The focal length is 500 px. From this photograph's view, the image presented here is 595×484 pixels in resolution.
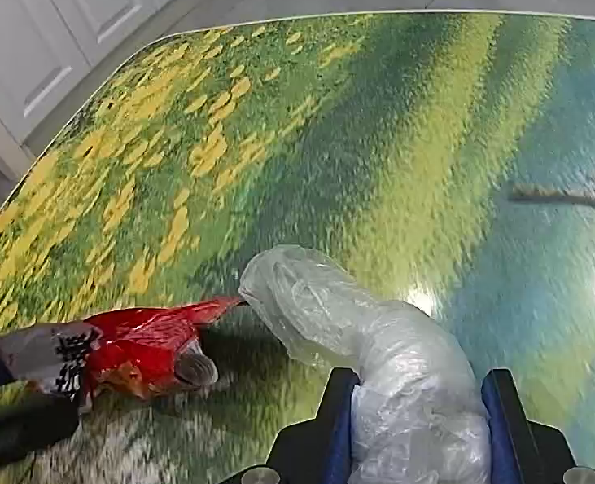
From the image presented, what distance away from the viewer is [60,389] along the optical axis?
0.157 m

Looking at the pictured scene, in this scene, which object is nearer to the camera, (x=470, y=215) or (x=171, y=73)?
(x=470, y=215)

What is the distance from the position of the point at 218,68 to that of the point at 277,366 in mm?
210

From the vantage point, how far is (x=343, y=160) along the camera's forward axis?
200 millimetres

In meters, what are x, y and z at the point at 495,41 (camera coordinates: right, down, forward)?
(0.090, -0.098, 0.215)

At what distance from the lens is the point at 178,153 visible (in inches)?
9.96

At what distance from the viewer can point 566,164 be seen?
0.512ft

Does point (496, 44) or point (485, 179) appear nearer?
point (485, 179)

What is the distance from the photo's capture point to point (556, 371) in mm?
117

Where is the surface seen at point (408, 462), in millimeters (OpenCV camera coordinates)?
(22, 47, 98)

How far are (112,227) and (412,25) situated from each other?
18.5 cm

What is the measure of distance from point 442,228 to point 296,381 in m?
0.068

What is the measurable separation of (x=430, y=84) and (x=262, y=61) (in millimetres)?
113

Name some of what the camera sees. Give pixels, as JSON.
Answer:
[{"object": "clear plastic bag", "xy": [400, 394]}]

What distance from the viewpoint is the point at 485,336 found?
0.131m

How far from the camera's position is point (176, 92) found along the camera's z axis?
11.90 inches

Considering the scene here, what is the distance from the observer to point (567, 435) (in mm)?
105

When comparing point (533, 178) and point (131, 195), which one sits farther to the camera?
point (131, 195)
